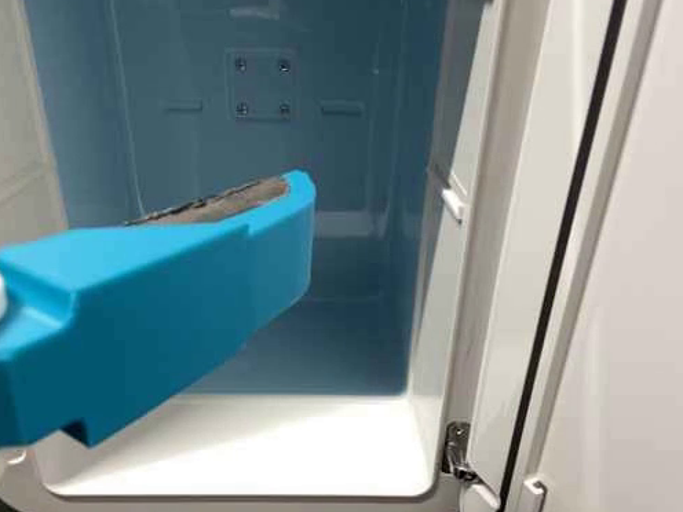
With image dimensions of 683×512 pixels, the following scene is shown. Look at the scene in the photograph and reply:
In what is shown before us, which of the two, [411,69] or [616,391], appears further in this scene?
[411,69]

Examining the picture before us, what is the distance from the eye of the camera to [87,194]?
1.212 feet

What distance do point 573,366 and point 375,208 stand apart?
259mm

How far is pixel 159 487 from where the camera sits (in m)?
0.319

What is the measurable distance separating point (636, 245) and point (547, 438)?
0.095 meters

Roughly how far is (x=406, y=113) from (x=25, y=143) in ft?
0.758

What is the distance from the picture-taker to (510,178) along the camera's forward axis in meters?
0.242

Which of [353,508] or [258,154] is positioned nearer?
[353,508]

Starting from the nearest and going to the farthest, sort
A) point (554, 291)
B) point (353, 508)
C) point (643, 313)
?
point (643, 313) → point (554, 291) → point (353, 508)

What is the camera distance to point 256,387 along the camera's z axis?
395 mm

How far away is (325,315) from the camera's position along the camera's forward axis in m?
0.475

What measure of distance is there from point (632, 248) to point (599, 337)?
0.036 metres

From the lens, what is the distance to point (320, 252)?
0.483 m

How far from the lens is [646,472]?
209 mm

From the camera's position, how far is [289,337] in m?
0.447

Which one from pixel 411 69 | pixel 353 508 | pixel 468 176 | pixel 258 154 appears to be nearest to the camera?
pixel 468 176

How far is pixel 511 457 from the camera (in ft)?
0.872

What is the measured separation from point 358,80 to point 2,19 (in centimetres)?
22.8

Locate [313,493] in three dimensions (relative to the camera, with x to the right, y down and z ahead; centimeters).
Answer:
(-1.5, 12.9, 32.0)

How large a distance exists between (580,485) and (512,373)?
4.9cm

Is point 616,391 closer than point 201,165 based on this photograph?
Yes

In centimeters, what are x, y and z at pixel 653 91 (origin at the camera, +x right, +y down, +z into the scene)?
(9.3, -4.9, 18.7)

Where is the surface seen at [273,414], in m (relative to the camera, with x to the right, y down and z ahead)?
(-0.043, 0.100, 0.372)
